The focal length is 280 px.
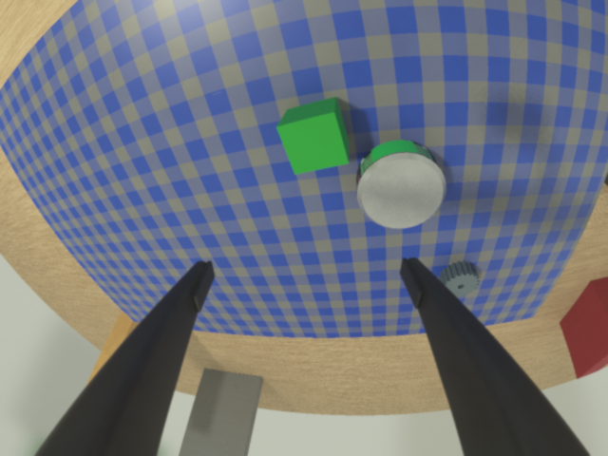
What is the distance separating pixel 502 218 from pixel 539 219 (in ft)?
0.202

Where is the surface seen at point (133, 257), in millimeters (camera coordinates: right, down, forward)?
(-299, 52, 432)

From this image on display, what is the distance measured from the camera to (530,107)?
0.193 meters

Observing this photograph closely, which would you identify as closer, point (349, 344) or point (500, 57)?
point (500, 57)

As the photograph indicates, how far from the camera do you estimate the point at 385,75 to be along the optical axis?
0.207m

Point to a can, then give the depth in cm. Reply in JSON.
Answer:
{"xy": [400, 184], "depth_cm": 23.7}

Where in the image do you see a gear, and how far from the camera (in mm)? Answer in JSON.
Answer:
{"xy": [460, 277], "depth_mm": 325}

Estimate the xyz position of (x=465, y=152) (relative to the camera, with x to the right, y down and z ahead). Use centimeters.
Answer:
(15.9, -7.4, 24.0)

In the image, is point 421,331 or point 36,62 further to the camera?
point 421,331

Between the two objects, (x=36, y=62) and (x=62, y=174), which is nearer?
(x=36, y=62)

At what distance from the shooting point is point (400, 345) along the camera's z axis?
72.06 inches

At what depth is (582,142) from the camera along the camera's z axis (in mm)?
195

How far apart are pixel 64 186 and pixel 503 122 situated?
0.597 metres

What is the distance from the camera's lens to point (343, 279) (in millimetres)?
389

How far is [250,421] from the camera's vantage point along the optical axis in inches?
89.58

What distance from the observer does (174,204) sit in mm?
336

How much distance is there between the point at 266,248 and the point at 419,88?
26.1 centimetres

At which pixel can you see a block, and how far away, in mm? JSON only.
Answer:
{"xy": [314, 136], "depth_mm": 208}

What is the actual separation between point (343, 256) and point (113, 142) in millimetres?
325

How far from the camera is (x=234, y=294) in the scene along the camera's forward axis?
0.451m
